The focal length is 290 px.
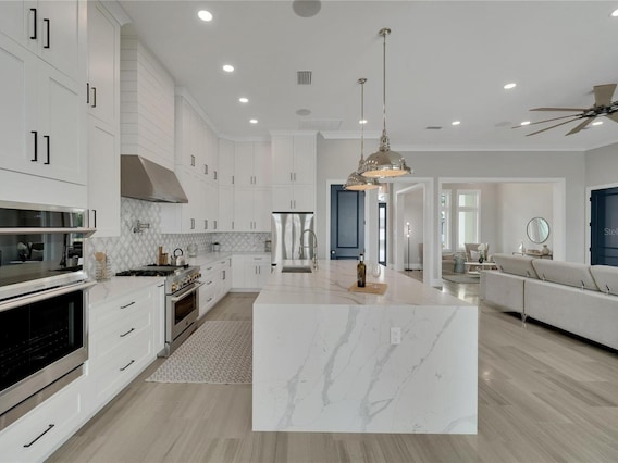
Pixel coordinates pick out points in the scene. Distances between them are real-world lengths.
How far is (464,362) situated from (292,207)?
4028 mm

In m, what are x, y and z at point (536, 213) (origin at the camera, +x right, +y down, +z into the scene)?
(7.15, -0.57, 9.51)

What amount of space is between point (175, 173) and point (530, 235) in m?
10.5

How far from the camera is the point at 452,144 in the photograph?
6536 mm

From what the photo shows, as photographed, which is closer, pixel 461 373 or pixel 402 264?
pixel 461 373

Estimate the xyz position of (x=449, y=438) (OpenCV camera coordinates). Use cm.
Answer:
(90, 133, 191)

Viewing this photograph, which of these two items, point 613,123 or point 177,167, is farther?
point 613,123

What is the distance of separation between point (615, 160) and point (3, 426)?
9503 mm

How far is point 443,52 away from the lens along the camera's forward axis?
313 cm

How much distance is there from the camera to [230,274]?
569cm

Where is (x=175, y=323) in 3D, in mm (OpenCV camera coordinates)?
(-1469, 1007, 3105)

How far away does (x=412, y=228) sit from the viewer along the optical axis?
10109 mm

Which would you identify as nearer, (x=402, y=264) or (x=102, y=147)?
(x=102, y=147)

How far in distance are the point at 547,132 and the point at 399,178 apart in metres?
2.84

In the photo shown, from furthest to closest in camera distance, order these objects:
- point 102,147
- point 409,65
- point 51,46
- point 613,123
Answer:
point 613,123 > point 409,65 > point 102,147 > point 51,46

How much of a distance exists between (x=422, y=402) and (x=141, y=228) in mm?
3363

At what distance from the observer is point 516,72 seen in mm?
3576

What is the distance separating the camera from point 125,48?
285 cm

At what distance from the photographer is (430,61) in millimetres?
3295

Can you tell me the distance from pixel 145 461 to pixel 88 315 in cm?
96

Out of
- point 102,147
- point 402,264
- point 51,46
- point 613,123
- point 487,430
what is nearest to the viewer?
point 51,46

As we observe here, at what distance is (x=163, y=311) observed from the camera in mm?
2953

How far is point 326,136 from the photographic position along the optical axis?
5735 millimetres
